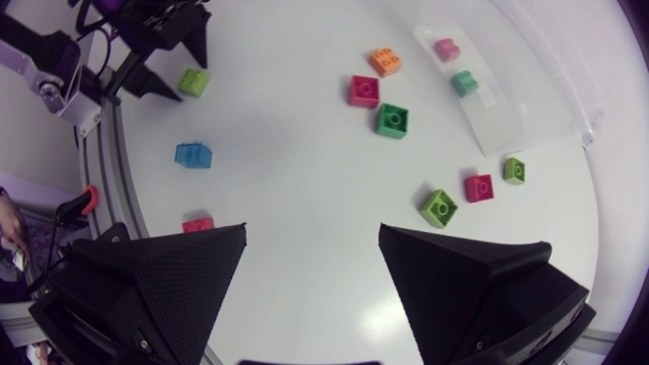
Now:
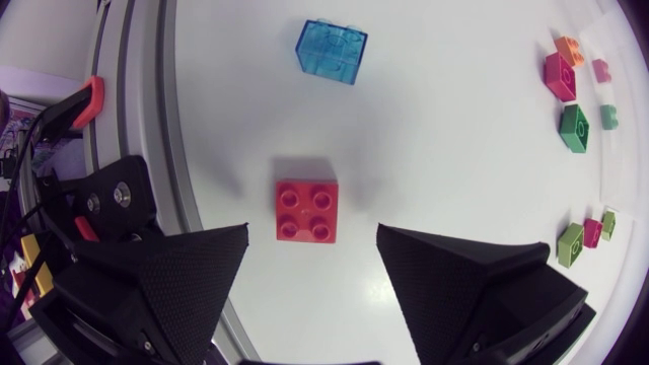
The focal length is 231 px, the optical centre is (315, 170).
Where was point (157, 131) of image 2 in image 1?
[128, 210]
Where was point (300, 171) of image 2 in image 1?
[195, 217]
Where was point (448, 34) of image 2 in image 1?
[257, 115]
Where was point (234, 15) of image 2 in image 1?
[152, 143]
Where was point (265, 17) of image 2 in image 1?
[166, 141]
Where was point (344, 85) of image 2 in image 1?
[205, 169]
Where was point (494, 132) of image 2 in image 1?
[298, 161]
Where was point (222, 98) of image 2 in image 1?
[155, 190]
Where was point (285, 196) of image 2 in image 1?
[185, 228]
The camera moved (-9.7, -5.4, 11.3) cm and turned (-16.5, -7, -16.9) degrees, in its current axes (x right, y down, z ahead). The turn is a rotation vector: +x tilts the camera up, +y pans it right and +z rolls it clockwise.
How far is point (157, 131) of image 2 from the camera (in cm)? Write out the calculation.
In image 1: (128, 210)
Lens distortion: too large to triangulate
Depth ≈ 10.9 cm
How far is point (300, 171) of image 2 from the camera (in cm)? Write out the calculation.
In image 1: (195, 217)
Lens distortion: too large to triangulate
Depth ≈ 13.3 cm
